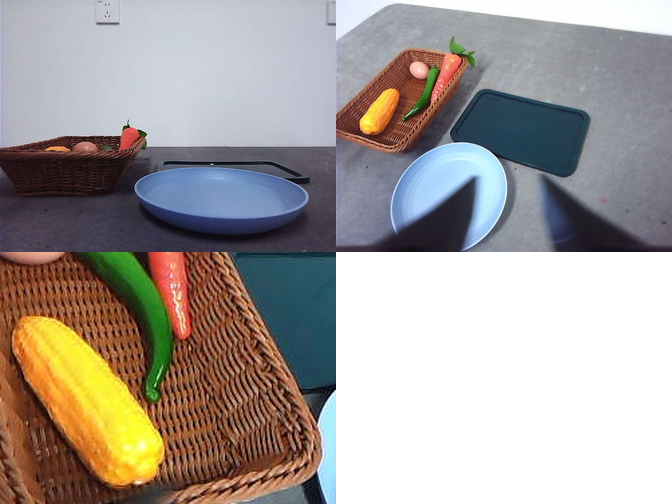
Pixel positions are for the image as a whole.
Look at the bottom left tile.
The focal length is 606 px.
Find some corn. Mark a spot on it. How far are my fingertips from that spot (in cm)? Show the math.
Where the fingertips would meet: at (263, 496), depth ≈ 12.3 cm
Corn: at (86, 400), depth ≈ 35.5 cm
Forward = object depth − fingertip depth = 35.5 − 12.3 = 23.2 cm
Right of the fingertips ≈ -10.2 cm
Down from the fingertips ≈ -0.1 cm
Straight-line distance = √(forward² + right² + down²) = √(23.2² + (-10.2)² + (-0.1)²) = 25.3 cm
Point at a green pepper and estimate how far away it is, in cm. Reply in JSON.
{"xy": [128, 286], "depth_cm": 45.2}
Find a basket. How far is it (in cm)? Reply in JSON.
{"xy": [263, 429], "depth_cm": 41.7}
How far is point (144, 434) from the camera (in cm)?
35.2
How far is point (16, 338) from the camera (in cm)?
38.5
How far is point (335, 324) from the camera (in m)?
0.57
